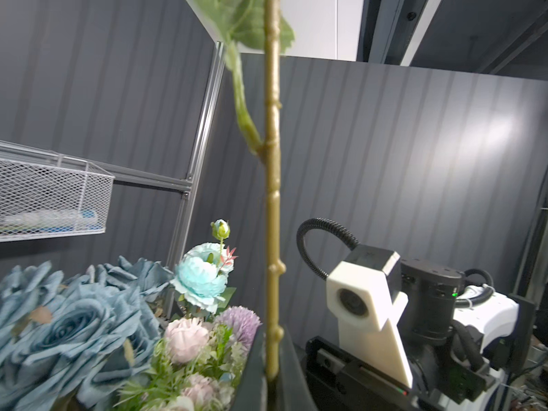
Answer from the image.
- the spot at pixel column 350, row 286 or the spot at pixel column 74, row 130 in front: spot at pixel column 350, row 286
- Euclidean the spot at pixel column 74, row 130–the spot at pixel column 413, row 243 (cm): 85.2
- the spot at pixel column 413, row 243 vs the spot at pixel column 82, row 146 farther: spot at pixel column 413, row 243
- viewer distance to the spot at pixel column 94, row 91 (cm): 45.8
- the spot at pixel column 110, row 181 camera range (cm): 45.0
